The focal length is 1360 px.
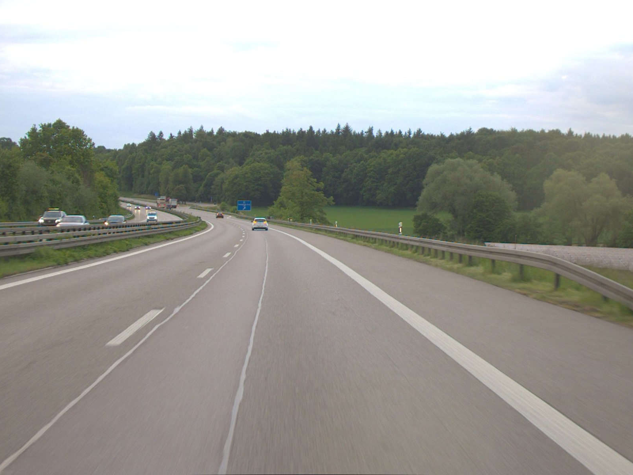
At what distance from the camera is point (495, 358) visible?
1454 centimetres

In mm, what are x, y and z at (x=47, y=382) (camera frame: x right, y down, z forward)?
(-2424, 1303, 12189)

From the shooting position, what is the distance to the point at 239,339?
648 inches

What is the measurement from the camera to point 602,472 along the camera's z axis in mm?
8180

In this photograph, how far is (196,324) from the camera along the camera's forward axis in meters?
18.8

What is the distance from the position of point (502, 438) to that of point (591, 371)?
4.42 m

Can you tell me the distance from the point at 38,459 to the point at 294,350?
7.06 metres

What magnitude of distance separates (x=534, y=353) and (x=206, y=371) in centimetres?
389

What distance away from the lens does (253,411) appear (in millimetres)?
10559

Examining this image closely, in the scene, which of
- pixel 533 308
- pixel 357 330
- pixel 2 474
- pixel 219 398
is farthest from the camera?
pixel 533 308

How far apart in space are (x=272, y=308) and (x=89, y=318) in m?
3.62

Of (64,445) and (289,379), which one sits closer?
(64,445)

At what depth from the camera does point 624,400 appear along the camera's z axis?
36.8 ft

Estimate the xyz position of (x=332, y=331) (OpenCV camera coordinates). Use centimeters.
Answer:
(21, 121, 1749)

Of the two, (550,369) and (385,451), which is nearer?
(385,451)

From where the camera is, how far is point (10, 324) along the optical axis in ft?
60.7

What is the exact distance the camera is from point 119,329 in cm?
1776

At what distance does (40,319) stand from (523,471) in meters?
12.1

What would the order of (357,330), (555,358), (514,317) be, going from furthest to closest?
(514,317), (357,330), (555,358)

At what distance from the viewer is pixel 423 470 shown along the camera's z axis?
8154mm

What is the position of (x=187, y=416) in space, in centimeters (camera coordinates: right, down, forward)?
(-97, 134, 1022)

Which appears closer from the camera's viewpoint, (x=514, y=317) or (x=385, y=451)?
(x=385, y=451)

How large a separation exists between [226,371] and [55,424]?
12.1ft
